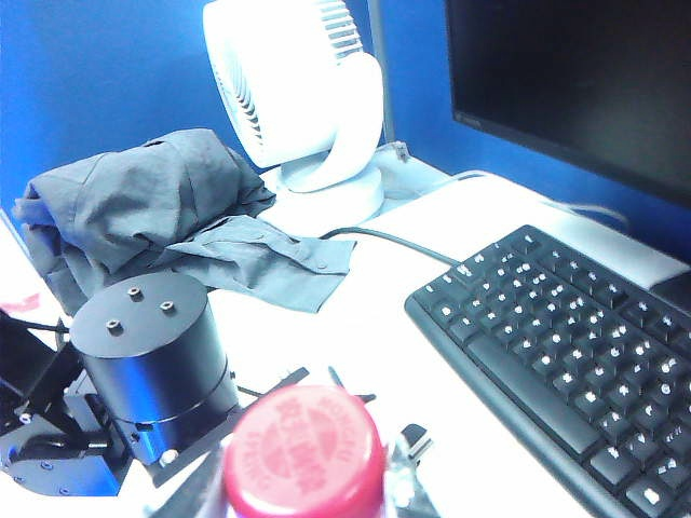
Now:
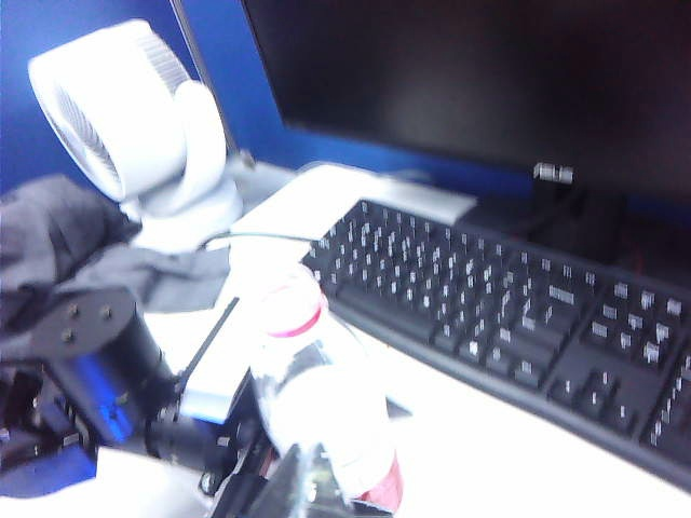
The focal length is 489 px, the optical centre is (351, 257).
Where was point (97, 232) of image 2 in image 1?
[228, 196]
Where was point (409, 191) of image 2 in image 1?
[595, 231]
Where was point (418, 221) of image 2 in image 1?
[600, 274]
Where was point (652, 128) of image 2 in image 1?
out of view
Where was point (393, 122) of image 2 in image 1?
[610, 138]
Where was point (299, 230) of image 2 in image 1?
[439, 244]
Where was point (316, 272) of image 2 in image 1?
[446, 304]
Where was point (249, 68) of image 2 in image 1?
[432, 48]
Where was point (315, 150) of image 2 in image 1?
[481, 158]
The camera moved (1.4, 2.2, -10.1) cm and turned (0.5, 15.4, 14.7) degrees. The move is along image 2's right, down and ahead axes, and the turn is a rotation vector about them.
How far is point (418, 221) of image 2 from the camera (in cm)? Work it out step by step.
In image 1: (600, 274)
Lens distortion: small
Corrected for the turn = (600, 274) rotated by (-0.5, -15.4, -14.7) degrees = (450, 234)
Disparity in x = 450 - 418 = 32 px
Pixels from centre = 450 - 351 = 99 px
Depth = (focal length × move right - pixels from centre × move ahead) / disparity = (489 × 1.4 - 99 × (-10.1)) / 32 = (684.6 - (-999.9)) / 32 = 1684.5 / 32 = 52.6 cm
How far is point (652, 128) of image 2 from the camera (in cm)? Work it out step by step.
In image 1: out of view, so can't triangulate
Depth by eye ≈ 31.3 cm
